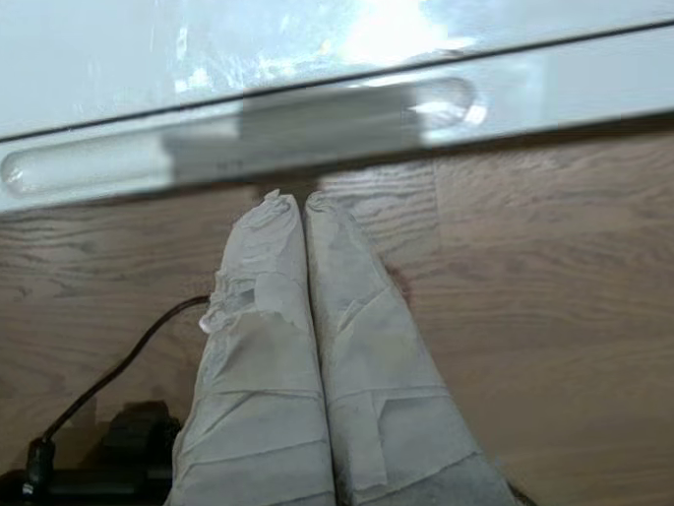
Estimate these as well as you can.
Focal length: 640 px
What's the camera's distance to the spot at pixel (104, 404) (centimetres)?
81.6 centimetres
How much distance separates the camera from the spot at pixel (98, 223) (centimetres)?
78.1 centimetres
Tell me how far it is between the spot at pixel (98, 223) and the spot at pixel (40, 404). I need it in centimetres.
26.6 centimetres
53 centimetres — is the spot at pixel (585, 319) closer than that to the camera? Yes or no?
no
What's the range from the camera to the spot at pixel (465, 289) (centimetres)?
80.1 centimetres
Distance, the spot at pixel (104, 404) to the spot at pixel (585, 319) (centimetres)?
61.7 centimetres
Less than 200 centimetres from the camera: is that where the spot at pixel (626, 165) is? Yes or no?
yes
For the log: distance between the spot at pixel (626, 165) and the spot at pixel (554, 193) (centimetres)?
8.1 centimetres
